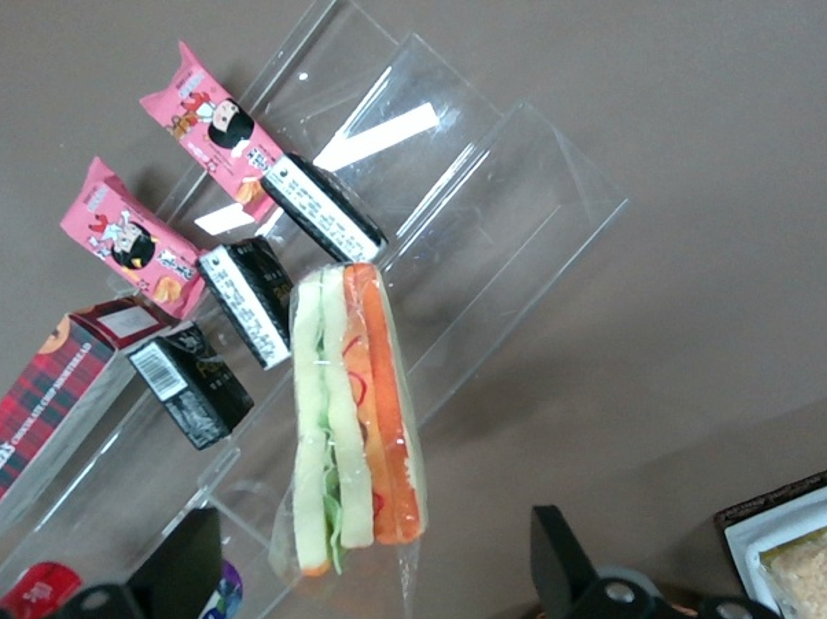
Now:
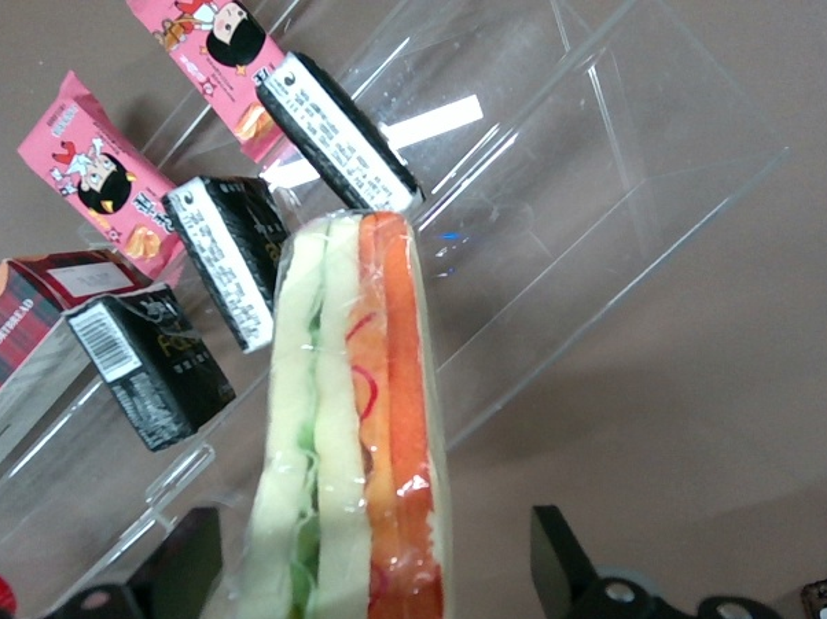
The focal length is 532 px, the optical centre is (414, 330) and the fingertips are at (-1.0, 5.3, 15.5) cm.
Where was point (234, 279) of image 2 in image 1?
[253, 316]
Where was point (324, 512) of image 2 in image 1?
[340, 463]
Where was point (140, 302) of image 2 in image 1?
[179, 338]
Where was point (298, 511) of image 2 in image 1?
[324, 465]
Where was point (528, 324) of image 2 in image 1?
[477, 326]
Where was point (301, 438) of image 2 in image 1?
[320, 421]
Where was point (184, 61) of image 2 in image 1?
[191, 146]
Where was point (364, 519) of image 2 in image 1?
[365, 465]
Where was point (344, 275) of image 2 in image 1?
[336, 311]
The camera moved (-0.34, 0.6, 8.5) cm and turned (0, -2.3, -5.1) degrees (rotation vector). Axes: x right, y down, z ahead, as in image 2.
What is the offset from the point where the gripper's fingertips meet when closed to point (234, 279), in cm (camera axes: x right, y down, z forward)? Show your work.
Match in image 1: (253, 316)
Lens distortion: small
With the camera's turn undone = (253, 316) rotated by (0, 2.3, 5.1) degrees = (278, 303)
Shift in x = 278 − 234 = 44 px
Pixels from centre = 278 − 414 = -136 px
Depth = (focal length × move right − pixels from centre × move ahead) / shift = (532 × (-0.34) − (-136) × 8.5) / 44 = (-180.88 − (-1156)) / 44 = 975.12 / 44 = 22.2 cm
Right of the camera = (x − centre x) × depth / focal length = (234 − 414) × 22.2 / 532 = -7.5 cm
Down from the camera = (y − centre y) × depth / focal length = (279 − 330) × 22.2 / 532 = -2.1 cm
From the fingertips = (right, down, depth) − fingertips = (-7.5, -2.1, 22.2) − (-1.0, 5.3, 15.5) = (-6.5, -7.4, 6.7) cm
Between the fingers? no
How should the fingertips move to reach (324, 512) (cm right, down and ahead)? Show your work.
Match in image 1: (340, 463)
Lens distortion: small
With the camera's turn undone = (340, 463) rotated by (0, 2.3, 5.1) degrees = (350, 456)
Shift in y = 456 − 512 = -56 px
Pixels from centre = 456 − 330 = 126 px
Depth = (focal length × move down − pixels from centre × move ahead) / shift = (532 × 0.6 − 126 × 8.5) / (-56) = (319.2 − 1071) / (-56) = -751.8 / (-56) = 13.4 cm
Right of the camera = (x − centre x) × depth / focal length = (324 − 414) × 13.4 / 532 = -2.3 cm
Down from the camera = (y − centre y) × depth / focal length = (512 − 330) × 13.4 / 532 = 4.6 cm
From the fingertips = (right, down, depth) − fingertips = (-2.3, 4.6, 13.4) − (-1.0, 5.3, 15.5) = (-1.3, -0.7, -2.1) cm
Between the fingers? yes
